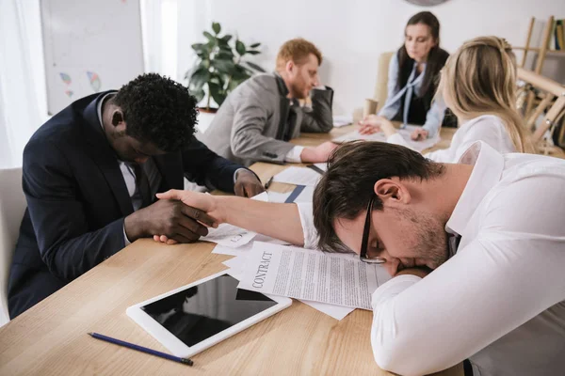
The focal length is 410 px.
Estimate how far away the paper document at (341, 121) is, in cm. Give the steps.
Edges: (333, 122), (352, 120)
Real size ≈ 14.4 cm
Size in pixels = √((352 - 333)² + (122 - 120)²) = 19 px
Depth = focal length × real size / size in pixels = 410 × 14.4 / 19 = 310.7 cm
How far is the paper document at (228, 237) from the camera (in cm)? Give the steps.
Edges: (208, 228), (252, 239)
Real size ≈ 11.9 cm
Size in pixels = √((252 - 208)² + (239 - 228)²) = 45 px
Depth = focal length × real size / size in pixels = 410 × 11.9 / 45 = 108.4 cm
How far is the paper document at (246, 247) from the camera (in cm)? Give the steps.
Edges: (212, 251), (290, 244)
Real size ≈ 19.2 cm
Size in pixels = √((290 - 212)² + (251 - 244)²) = 78 px
Depth = focal length × real size / size in pixels = 410 × 19.2 / 78 = 100.9 cm
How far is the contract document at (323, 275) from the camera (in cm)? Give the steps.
Edges: (247, 257), (387, 280)
Real size ≈ 30.4 cm
Size in pixels = √((387 - 247)² + (280 - 257)²) = 142 px
Depth = focal length × real size / size in pixels = 410 × 30.4 / 142 = 87.8 cm
